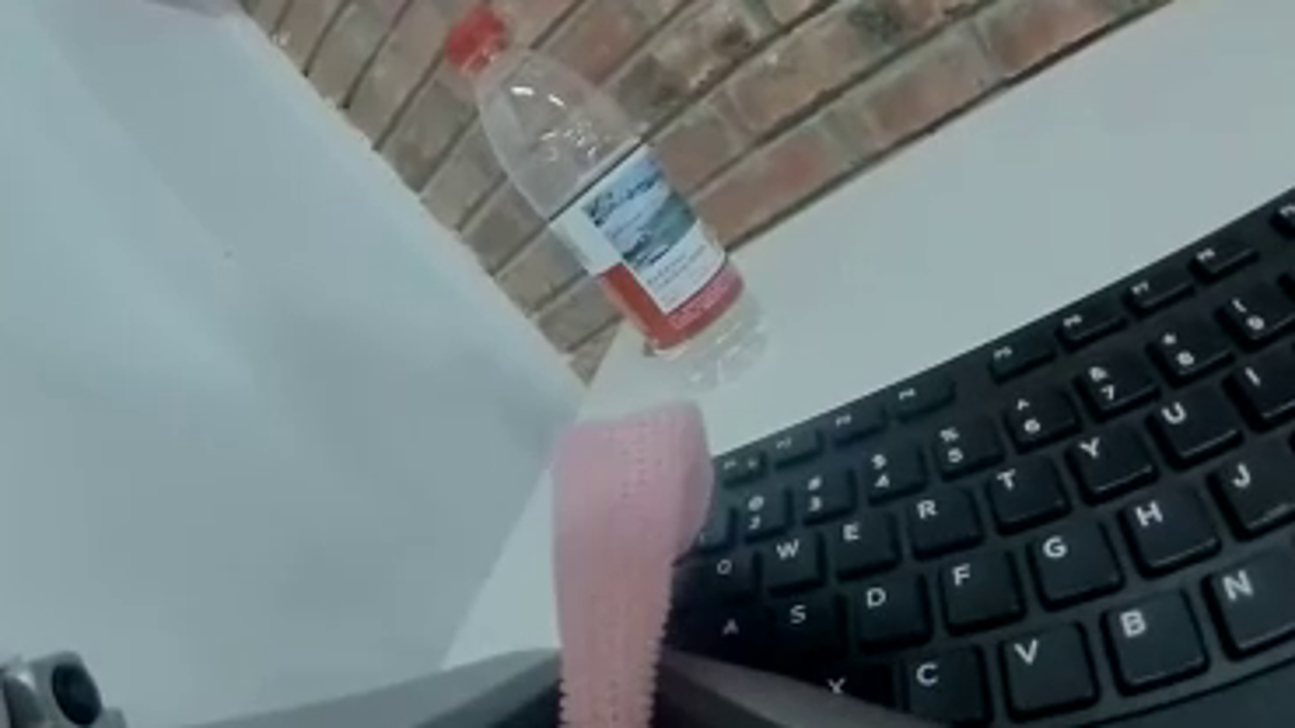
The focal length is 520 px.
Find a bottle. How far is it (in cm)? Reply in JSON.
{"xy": [561, 134], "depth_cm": 23.1}
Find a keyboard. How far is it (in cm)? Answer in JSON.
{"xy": [1037, 579], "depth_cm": 8.2}
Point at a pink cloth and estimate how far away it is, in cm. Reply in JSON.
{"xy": [610, 659], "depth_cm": 8.4}
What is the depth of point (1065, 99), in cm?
23.3
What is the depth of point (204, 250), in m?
0.362
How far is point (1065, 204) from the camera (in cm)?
18.0
